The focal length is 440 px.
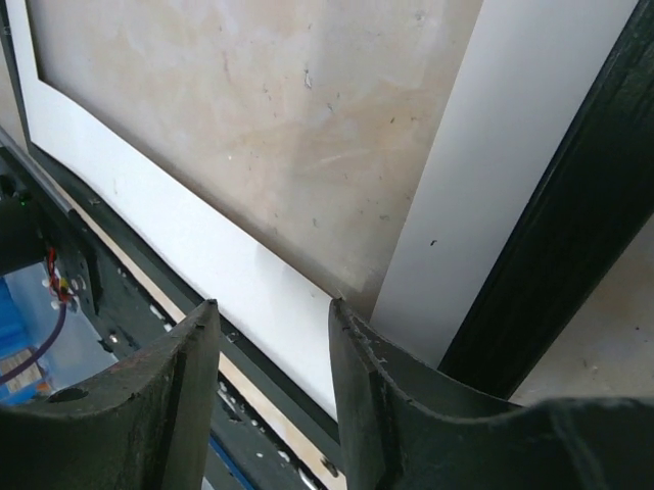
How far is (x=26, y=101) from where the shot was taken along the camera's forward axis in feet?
0.903

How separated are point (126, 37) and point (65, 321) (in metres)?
0.386

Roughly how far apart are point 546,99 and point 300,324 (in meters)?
0.111

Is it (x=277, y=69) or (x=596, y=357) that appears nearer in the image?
(x=596, y=357)

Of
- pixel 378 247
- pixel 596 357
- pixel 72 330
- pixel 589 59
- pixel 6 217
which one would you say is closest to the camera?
pixel 589 59

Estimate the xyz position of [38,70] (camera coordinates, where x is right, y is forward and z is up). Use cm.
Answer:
(-18.8, 27.0, 11.4)

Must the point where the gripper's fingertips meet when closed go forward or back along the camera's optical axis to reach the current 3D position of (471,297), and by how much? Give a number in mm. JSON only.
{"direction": "back", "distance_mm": 28}

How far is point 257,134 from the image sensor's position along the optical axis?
15.4 centimetres

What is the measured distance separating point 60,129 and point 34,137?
45mm

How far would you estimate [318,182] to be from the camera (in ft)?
0.468

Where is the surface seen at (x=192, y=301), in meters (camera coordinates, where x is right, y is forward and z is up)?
(-0.065, 0.208, -0.027)

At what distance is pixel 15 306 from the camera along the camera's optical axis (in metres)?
0.707

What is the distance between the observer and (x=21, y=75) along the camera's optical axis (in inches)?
10.41

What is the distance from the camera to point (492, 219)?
0.108m

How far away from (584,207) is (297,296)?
99 mm

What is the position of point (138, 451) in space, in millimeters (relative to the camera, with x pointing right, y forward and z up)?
(-27, 60, -30)

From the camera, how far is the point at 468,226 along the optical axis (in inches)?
4.43

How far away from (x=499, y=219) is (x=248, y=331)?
0.123 meters

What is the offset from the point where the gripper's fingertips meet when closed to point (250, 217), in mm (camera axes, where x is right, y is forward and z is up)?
(-13, 26, 32)

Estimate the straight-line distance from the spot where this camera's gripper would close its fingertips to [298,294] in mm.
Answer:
19

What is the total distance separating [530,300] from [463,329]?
0.021 meters

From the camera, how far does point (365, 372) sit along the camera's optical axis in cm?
8.9

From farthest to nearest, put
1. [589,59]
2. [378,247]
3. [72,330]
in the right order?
[72,330] → [378,247] → [589,59]

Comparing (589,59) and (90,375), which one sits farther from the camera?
(90,375)

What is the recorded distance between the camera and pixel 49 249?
1.201ft

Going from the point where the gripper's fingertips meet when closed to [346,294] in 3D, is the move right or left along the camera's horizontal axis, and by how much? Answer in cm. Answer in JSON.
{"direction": "right", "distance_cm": 2.4}

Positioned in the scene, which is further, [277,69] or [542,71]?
[277,69]
